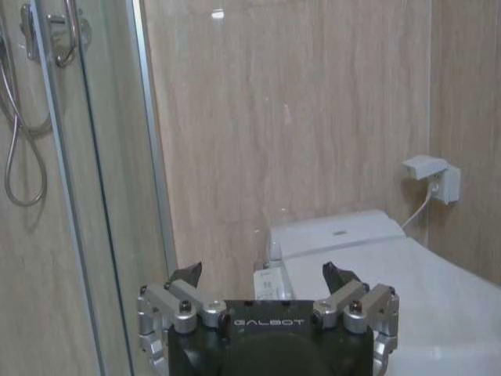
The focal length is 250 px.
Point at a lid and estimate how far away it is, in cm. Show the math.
Position in the image: (296, 239)
Endpoints: (269, 244), (395, 222)
Size in pixels = sqrt((395 - 269)**2 + (244 - 222)**2) = 128 px
Physical size ~ 41.1 cm
Depth = focal length * physical size / size in pixels = 250 * 41.1 / 128 = 80.3 cm
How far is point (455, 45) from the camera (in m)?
0.861
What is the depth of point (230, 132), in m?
0.971
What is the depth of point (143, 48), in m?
0.885
